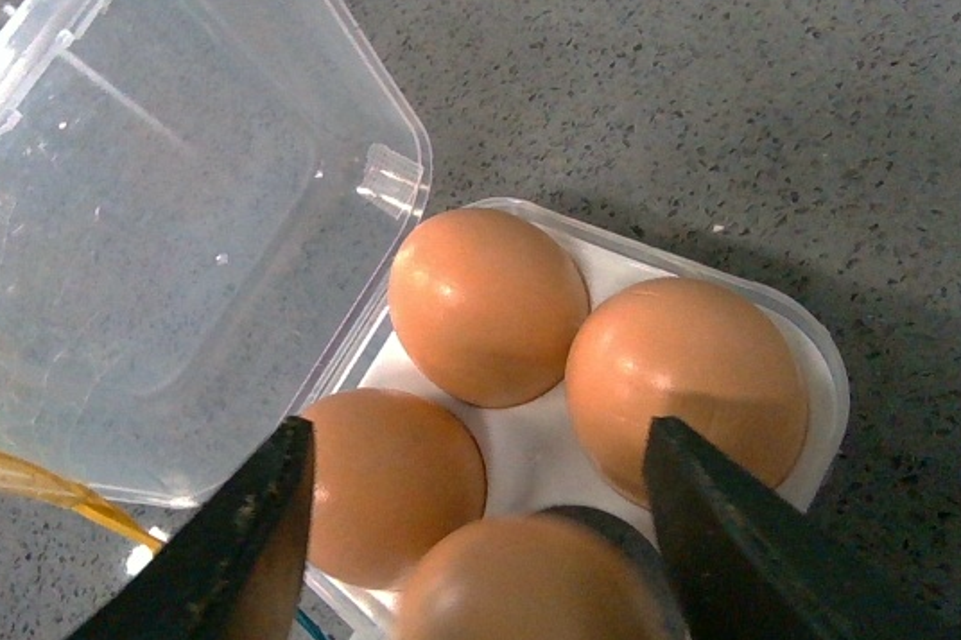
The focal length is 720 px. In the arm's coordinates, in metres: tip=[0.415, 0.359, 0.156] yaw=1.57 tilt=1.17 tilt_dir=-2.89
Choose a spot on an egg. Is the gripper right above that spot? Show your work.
Egg: pixel (531, 608)
Going straight down, the gripper lands at: (576, 517)
Gap right in the image ≈ 0.008 m (as if seen from straight overhead; perspective puts the point's pixel left of the landing spot)
Gap up in the image ≈ -0.023 m
Image right, in the arm's axes = (cos(yaw), sin(yaw)) = (cos(1.57), sin(1.57)) = (0.001, 1.000)
Image up, in the arm's axes = (-sin(yaw), cos(yaw)) = (-1.000, 0.001)
Move = gap right × image right + gap up × image up = 0.008 × (0.001, 1.000) + (-0.023) × (-1.000, 0.001) = (0.023, 0.008) m
New position = tip + move = (0.415, 0.359) + (0.023, 0.008) = (0.438, 0.367) m
Distance to move = √(0.023² + 0.008²) = 0.024 m
Lined up (within 0.02 m)? 0.024 ≥ 0.02, so no
